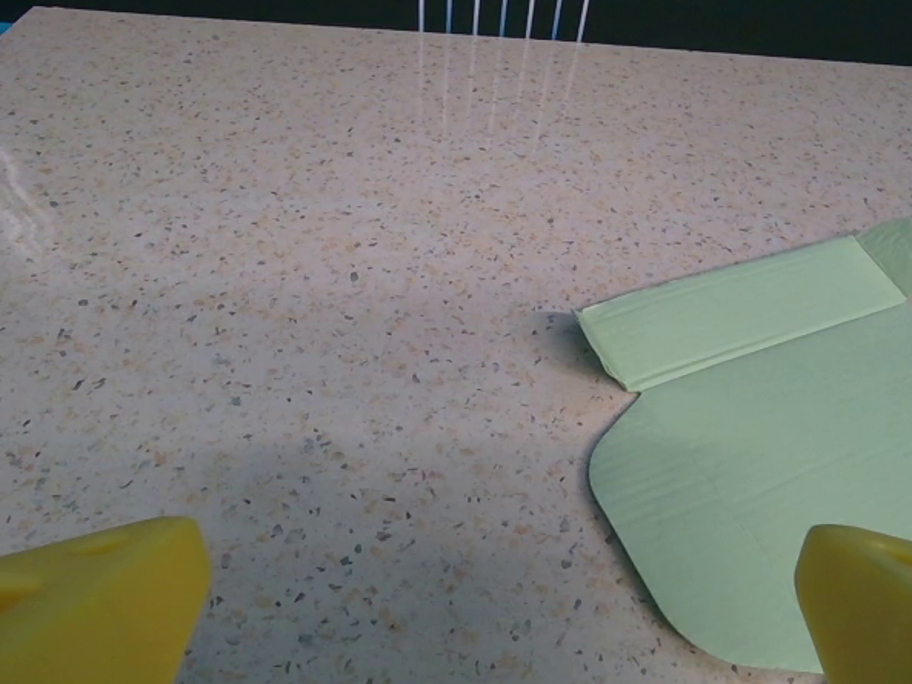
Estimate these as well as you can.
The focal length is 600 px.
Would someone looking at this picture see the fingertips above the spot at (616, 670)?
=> yes
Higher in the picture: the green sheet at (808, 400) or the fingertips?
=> the green sheet at (808, 400)
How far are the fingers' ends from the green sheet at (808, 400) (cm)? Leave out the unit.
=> 17.4
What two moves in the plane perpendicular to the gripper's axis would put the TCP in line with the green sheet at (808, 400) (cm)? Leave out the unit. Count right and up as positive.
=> 11.4, -5.0
